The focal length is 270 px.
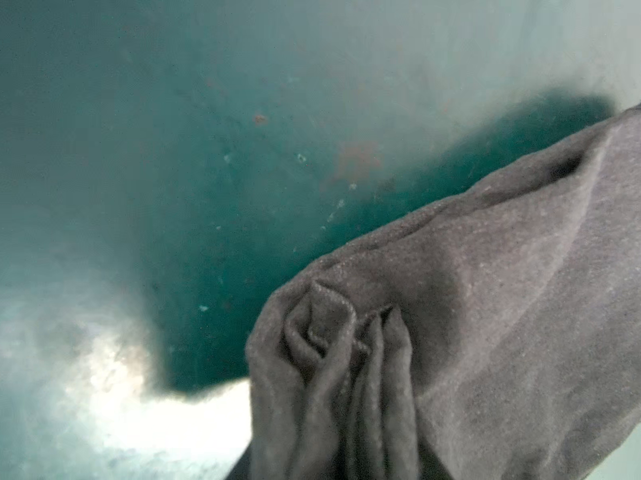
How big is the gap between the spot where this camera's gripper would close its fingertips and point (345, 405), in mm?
21

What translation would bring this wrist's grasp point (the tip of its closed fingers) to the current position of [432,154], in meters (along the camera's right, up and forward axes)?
(0.037, 0.082, 0.009)

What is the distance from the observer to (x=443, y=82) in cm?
10.0

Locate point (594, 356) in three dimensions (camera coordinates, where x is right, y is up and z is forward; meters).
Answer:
(0.160, -0.064, 0.144)

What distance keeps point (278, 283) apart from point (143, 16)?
76 millimetres

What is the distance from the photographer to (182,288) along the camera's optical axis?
8.5 cm

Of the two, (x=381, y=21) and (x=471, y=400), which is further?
(x=471, y=400)

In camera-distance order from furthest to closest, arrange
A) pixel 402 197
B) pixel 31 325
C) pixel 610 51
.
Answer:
pixel 610 51 > pixel 402 197 > pixel 31 325

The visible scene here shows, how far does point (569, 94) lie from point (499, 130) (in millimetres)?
50

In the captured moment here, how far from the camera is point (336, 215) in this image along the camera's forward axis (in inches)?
3.81

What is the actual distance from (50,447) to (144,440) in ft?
0.072

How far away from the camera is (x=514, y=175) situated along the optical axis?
0.342ft

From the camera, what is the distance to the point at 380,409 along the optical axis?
0.071m

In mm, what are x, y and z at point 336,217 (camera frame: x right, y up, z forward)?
(6, 8, 97)

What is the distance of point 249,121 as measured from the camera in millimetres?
82

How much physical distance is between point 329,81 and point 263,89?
0.022m

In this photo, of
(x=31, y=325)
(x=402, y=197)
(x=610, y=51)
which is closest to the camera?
(x=31, y=325)

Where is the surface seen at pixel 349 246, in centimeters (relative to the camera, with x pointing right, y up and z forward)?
(1.1, -0.2, 9.7)

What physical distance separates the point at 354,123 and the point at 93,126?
0.235ft

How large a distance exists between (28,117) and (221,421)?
9.7 cm

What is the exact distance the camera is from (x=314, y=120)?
0.087 meters

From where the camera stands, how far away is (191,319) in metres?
0.088

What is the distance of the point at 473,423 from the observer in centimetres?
12.3

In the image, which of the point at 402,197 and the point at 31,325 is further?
the point at 402,197

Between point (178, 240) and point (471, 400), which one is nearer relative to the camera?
point (178, 240)

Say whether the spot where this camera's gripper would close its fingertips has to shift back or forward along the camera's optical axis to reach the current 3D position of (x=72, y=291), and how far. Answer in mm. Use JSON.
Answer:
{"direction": "back", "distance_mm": 19}

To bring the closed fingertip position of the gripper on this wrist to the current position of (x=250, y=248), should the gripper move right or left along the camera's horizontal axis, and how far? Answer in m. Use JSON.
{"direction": "left", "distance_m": 0.030}
